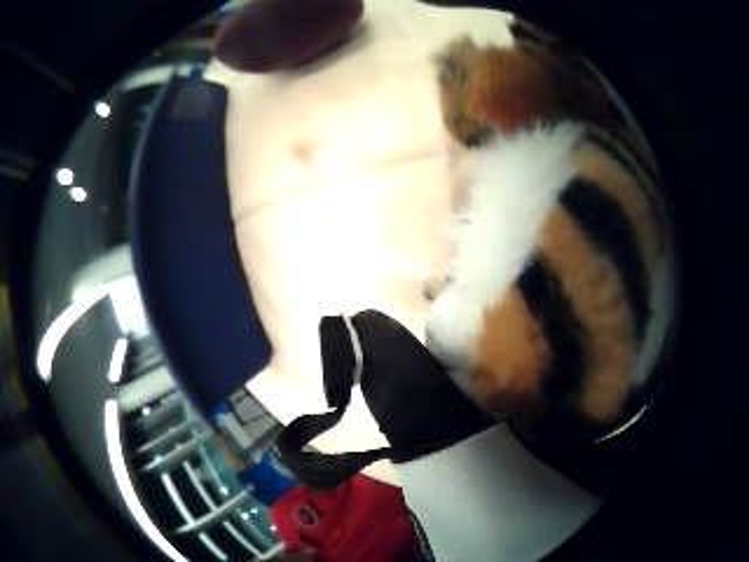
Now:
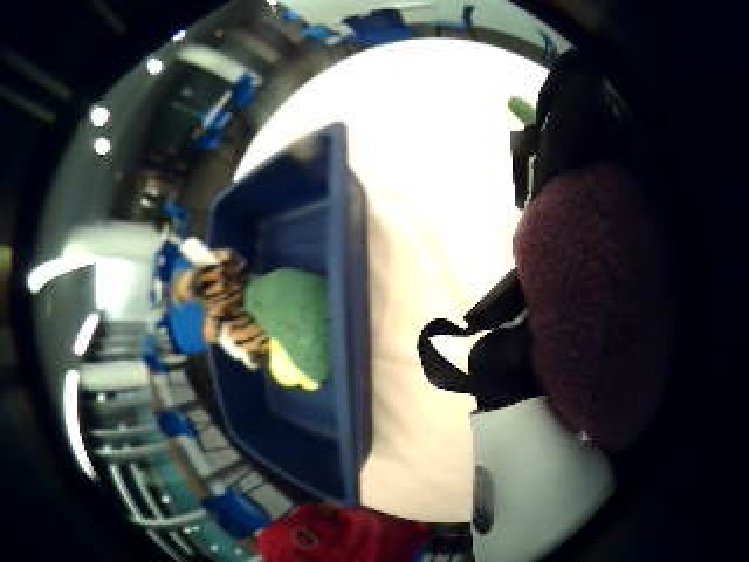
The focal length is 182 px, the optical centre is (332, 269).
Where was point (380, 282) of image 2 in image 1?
[232, 142]
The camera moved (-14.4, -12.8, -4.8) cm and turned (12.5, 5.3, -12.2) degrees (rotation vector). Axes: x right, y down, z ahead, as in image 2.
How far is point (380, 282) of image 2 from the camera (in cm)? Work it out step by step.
In image 1: (232, 142)
Lens distortion: too large to triangulate
Depth ≈ 20.8 cm
